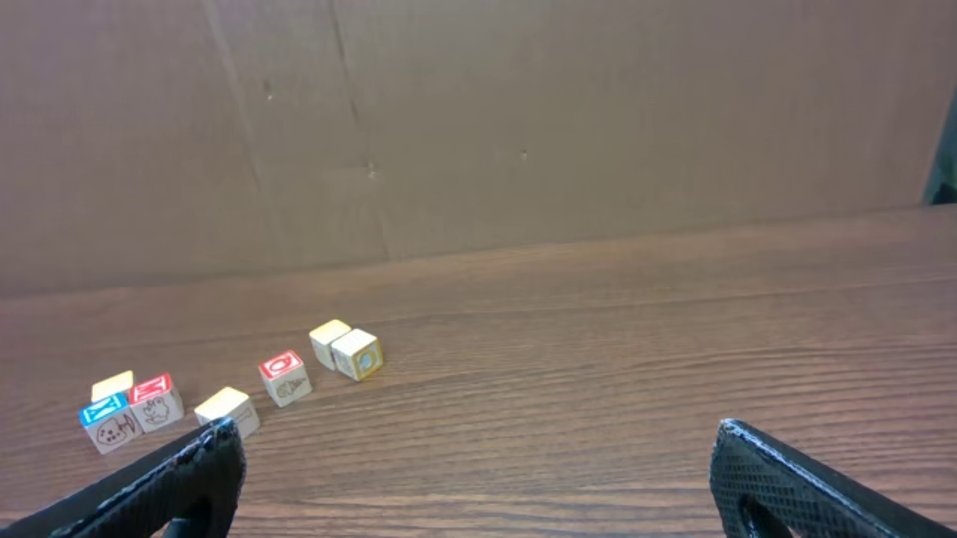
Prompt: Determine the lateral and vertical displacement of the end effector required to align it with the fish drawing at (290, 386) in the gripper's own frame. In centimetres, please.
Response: 15.6 cm left, 18.8 cm down.

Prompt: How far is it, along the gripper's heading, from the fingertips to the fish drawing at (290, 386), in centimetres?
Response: 25.4 cm.

